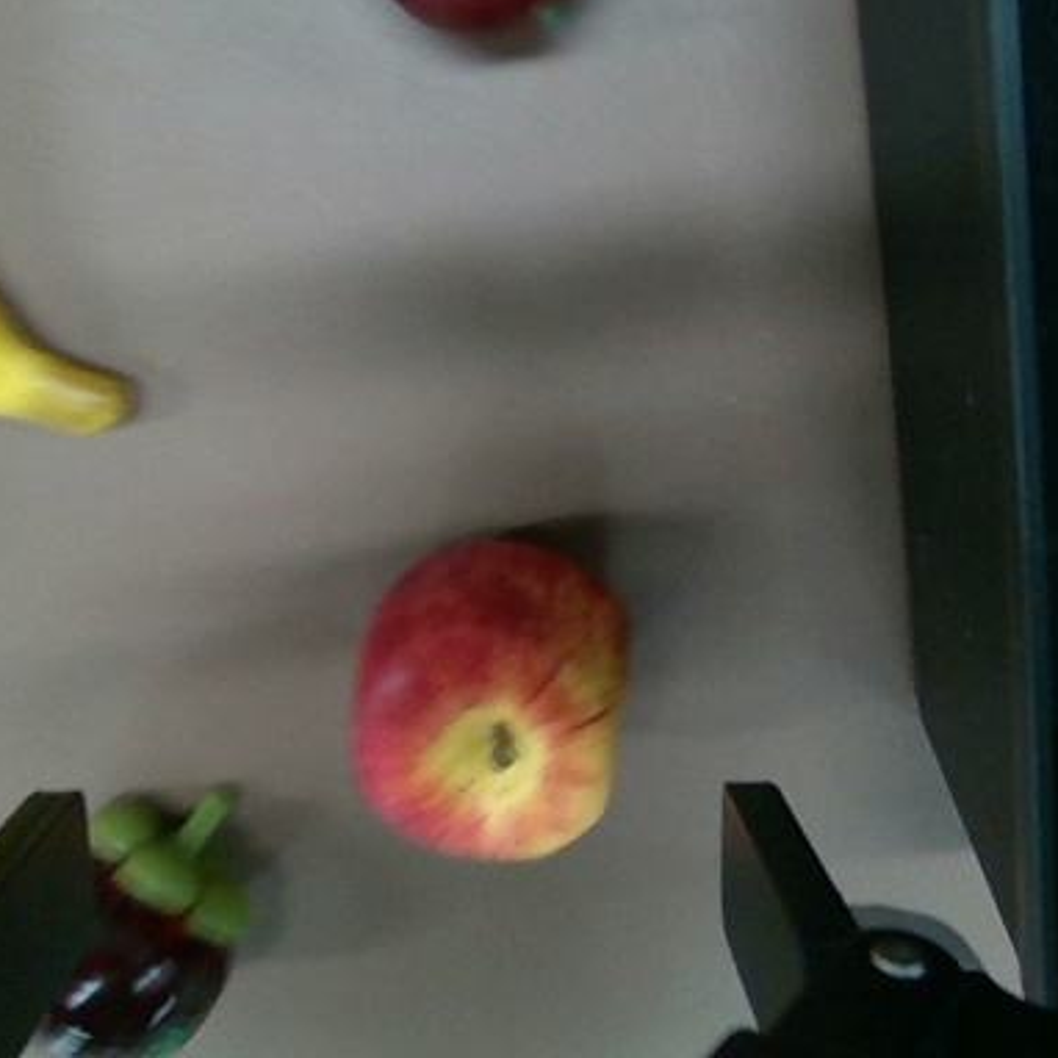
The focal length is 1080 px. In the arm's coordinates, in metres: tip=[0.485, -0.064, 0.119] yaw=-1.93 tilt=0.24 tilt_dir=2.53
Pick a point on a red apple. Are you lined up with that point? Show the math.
Red apple: pixel (499, 643)
Spot straight below the gripper: (468, 489)
Error right in the picture ≈ 0.011 m
Error up in the picture ≈ -0.014 m
Picture right, in the arm's axes = (cos(yaw), sin(yaw)) = (cos(-1.93), sin(-1.93)) = (-0.352, -0.936)
Picture up, in the arm's axes = (-sin(yaw), cos(yaw)) = (0.936, -0.352)
Move = error right × picture right + error up × picture up = 0.011 × (-0.352, -0.936) + (-0.014) × (0.936, -0.352) = (-0.017, -0.005) m
Target = tip + move = (0.485, -0.064) + (-0.017, -0.005) = (0.468, -0.069) m
Length of the move = √((-0.017)² + (-0.005)²) = 0.018 m
Lined up (within 0.02 m)? 0.018 < 0.02, so yes
